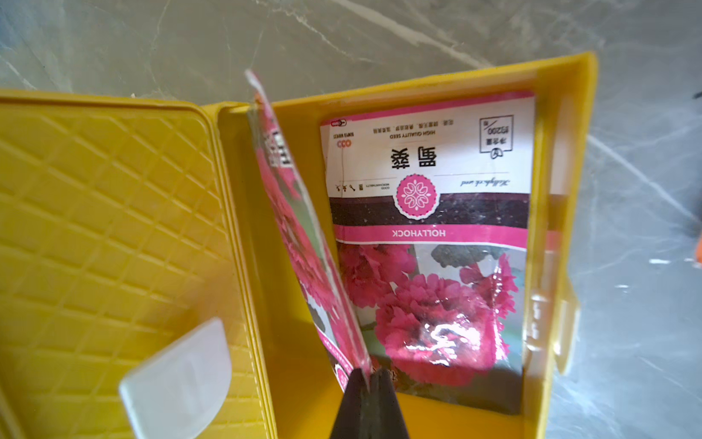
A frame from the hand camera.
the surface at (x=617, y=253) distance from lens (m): 0.130
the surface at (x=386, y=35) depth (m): 0.151
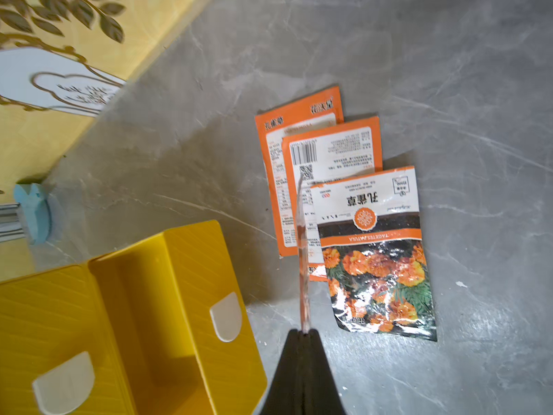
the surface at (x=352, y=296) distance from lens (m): 0.275
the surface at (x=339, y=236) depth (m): 0.272
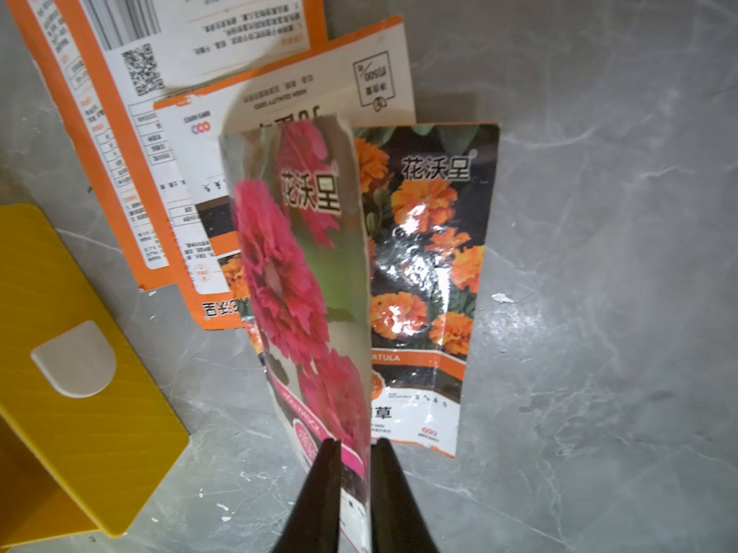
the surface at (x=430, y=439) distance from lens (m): 0.199
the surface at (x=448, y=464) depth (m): 0.208
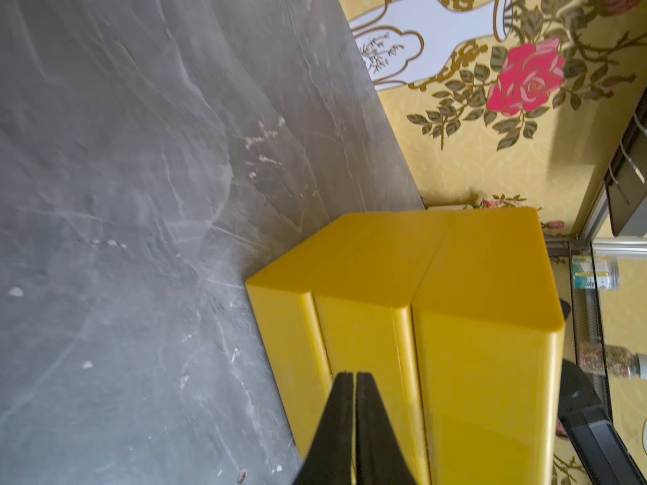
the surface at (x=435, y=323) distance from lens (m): 0.148
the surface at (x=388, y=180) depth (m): 0.500
